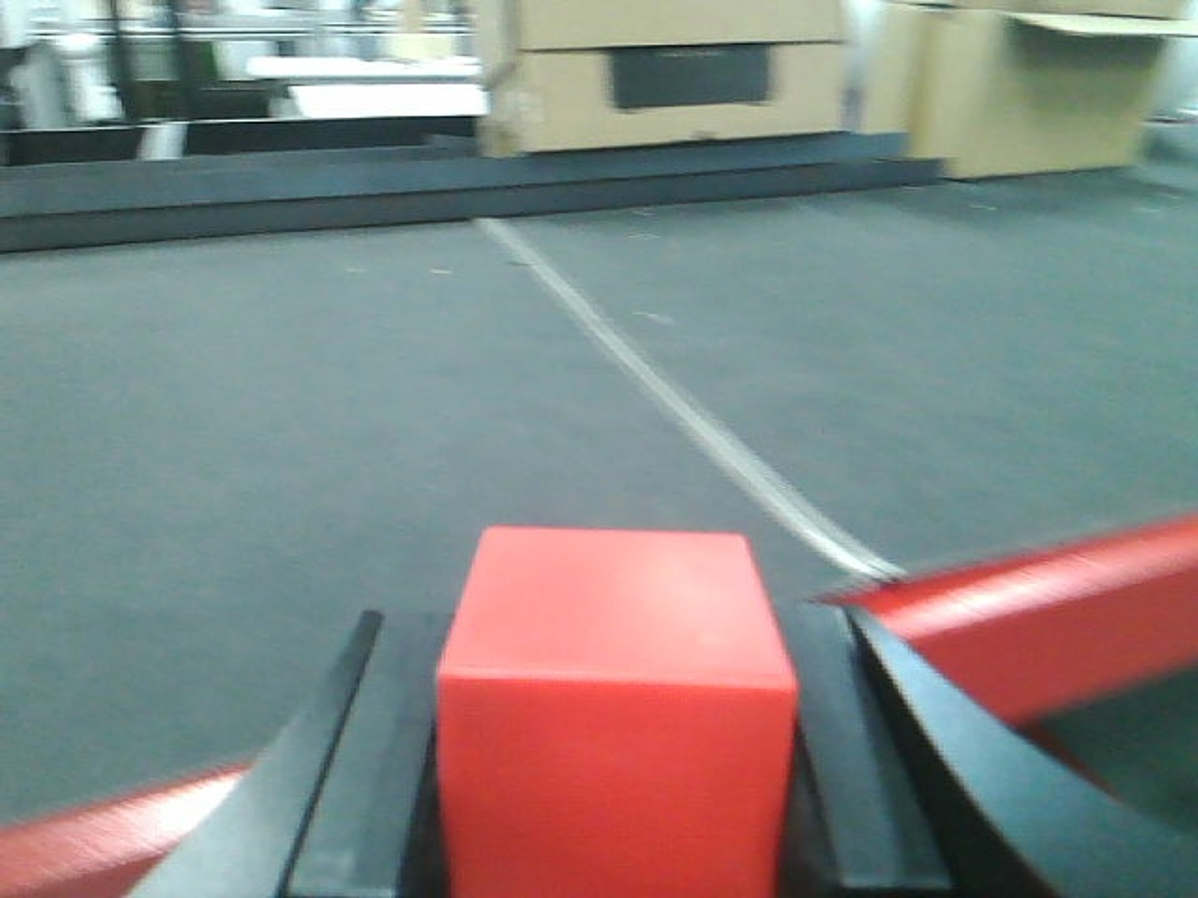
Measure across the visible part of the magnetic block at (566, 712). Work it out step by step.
Physical size: about 3.4 cm
Endpoints: (436, 710), (795, 718)
Apparent size = sqrt((795 - 436)^2 + (718 - 710)^2) = 359 px
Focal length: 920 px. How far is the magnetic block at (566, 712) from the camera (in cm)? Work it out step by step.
Distance = focal length * physical size / apparent size = 920 * 3.4 / 359 = 8.7 cm
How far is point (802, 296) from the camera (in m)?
0.990
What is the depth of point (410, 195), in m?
1.226
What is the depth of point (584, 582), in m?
0.098
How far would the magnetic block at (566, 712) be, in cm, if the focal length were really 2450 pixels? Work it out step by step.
Distance = focal length * physical size / apparent size = 2450 * 3.4 / 359 = 23.2 cm
